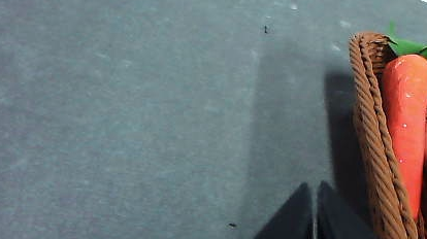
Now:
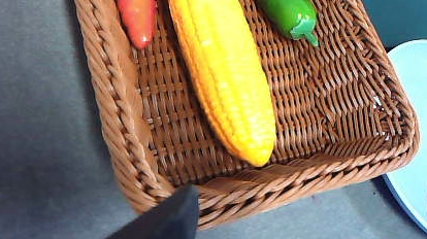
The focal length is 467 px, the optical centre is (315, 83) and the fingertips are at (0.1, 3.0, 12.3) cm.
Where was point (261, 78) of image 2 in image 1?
out of view
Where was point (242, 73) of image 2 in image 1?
out of view
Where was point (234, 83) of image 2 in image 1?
out of view
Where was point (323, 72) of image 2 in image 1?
out of view
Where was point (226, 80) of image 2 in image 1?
out of view
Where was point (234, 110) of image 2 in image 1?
out of view
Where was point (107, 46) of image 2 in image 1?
[401, 192]
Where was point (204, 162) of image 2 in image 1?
out of view
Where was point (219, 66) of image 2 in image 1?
out of view
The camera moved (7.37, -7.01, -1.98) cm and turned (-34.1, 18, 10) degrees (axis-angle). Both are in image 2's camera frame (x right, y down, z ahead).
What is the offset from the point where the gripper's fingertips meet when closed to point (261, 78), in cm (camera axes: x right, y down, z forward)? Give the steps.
Match in image 1: out of view, so can't triangulate
Depth by eye: about 29.4 cm
Right of the camera = (x - centre x) * depth / focal length = (261 - 315) * 29.4 / 467 = -3.4 cm
Down from the camera = (y - centre y) * depth / focal length = (78 - 83) * 29.4 / 467 = -0.3 cm
Offset = (right, down, depth) - fingertips = (-3.4, -0.3, 29.4) - (0.1, 3.0, 12.3) = (-3.5, -3.3, 17.1) cm
Between the fingers? no
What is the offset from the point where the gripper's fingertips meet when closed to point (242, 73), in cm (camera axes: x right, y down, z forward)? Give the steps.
Match in image 1: out of view, so can't triangulate
Depth by eye: about 28.7 cm
Right of the camera = (x - centre x) * depth / focal length = (242 - 315) * 28.7 / 467 = -4.5 cm
Down from the camera = (y - centre y) * depth / focal length = (73 - 83) * 28.7 / 467 = -0.6 cm
Offset = (right, down, depth) - fingertips = (-4.5, -0.6, 28.7) - (0.1, 3.0, 12.3) = (-4.6, -3.6, 16.4) cm
Between the fingers? no
